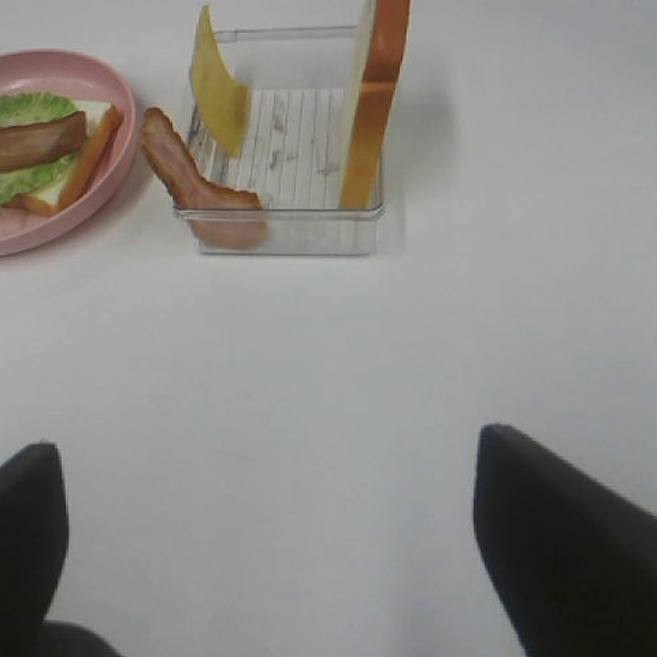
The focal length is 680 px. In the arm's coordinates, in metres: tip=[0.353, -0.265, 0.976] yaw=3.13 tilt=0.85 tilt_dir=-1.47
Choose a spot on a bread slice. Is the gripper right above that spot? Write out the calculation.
Bread slice: at (382, 30)
Spot straight below the gripper: (309, 597)
Gap right in the picture ≈ 0.054 m
Gap up in the picture ≈ 0.270 m
Picture right, in the arm's axes = (cos(yaw), sin(yaw)) = (cos(3.13), sin(3.13)) = (-1.000, 0.012)
Picture up, in the arm's axes = (-sin(yaw), cos(yaw)) = (-0.012, -1.000)
Move = gap right × picture right + gap up × picture up = 0.054 × (-1.000, 0.012) + 0.270 × (-0.012, -1.000) = (-0.057, -0.269) m
New position = tip + move = (0.353, -0.265) + (-0.057, -0.269) = (0.296, -0.534) m
Length of the move = √((-0.057)² + (-0.269)²) = 0.275 m
Lined up (within 0.02 m)? 0.275 ≥ 0.02, so no
